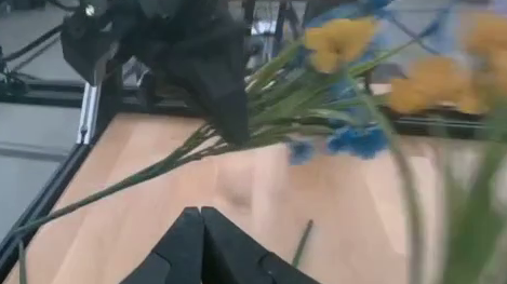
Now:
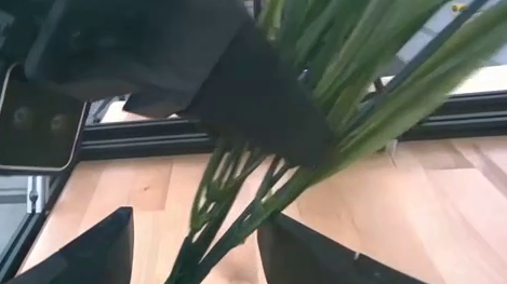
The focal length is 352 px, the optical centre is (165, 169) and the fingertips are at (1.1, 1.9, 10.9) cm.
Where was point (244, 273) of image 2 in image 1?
[242, 200]
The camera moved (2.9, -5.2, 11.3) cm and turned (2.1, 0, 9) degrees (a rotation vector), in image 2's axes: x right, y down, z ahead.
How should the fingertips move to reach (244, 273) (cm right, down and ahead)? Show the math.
Same point in image 1: (242, 200)
Lens distortion: small
Without the rotation = (242, 200) rotated by (-2.1, 0, -9) degrees = (247, 201)
Disparity in y = 201 - 273 = -72 px
Pixels from centre = 201 - 169 = 32 px
Depth = (focal length · move down - pixels from centre · move ahead) / disparity = (352 · (-5.2) - 32 · 11.3) / (-72) = (-1830.4 - 361.6) / (-72) = -2192 / (-72) = 30.4 cm
Right of the camera = (x - centre x) · depth / focal length = (244 - 165) · 30.4 / 352 = 6.8 cm
Down from the camera = (y - centre y) · depth / focal length = (273 - 169) · 30.4 / 352 = 9.0 cm
From the fingertips = (right, down, depth) - fingertips = (6.8, 9.0, 30.4) - (1.1, 1.9, 10.9) = (5.7, 7.1, 19.5) cm
Would closing now pinch that exact spot? no
